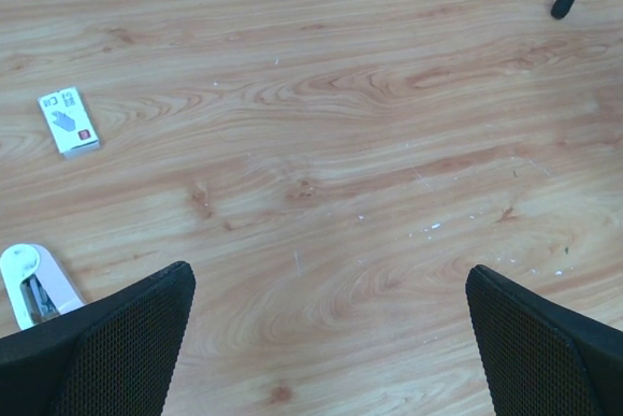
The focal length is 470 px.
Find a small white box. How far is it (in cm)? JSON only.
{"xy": [70, 127], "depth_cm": 38.0}
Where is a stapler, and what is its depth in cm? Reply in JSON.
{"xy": [42, 291], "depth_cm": 33.4}
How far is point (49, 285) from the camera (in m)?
0.331
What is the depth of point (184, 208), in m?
0.392
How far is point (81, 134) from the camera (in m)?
0.380
